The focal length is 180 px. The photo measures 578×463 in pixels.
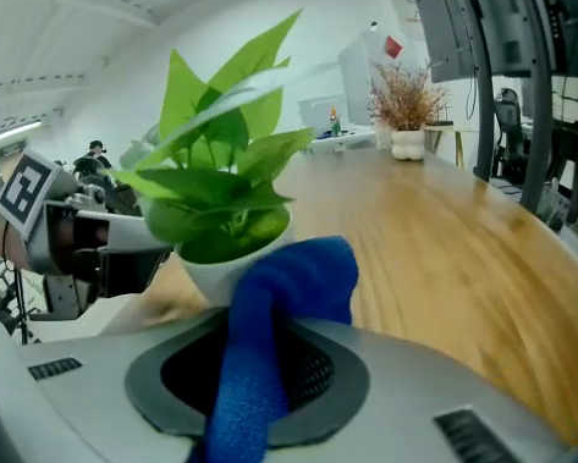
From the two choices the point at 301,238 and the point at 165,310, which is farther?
the point at 301,238

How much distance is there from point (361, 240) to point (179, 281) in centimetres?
24.7

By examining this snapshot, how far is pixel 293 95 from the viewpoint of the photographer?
164.7 cm

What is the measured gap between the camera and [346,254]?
0.401ft

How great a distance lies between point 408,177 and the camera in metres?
0.372

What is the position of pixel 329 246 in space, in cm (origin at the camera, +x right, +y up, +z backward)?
(2.6, -1.0, -12.1)

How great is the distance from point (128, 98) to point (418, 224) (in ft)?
10.501

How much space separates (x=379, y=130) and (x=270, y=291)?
0.685 metres

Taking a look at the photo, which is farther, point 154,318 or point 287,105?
point 287,105

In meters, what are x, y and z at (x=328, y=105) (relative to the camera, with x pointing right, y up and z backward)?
(0.257, 0.742, -0.973)

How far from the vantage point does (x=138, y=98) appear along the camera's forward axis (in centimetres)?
157.2

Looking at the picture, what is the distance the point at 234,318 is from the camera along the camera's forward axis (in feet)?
0.283

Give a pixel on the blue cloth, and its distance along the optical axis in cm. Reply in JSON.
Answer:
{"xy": [290, 276], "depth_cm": 10.5}

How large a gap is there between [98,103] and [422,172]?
12.465 feet

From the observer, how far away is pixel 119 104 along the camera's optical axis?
1570 mm

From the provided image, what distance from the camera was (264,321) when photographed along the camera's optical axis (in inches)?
3.37

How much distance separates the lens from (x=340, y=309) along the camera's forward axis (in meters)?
0.120

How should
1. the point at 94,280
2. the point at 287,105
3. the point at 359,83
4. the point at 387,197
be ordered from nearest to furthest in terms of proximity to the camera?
1. the point at 94,280
2. the point at 387,197
3. the point at 359,83
4. the point at 287,105

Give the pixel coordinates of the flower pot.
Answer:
(213, 274)
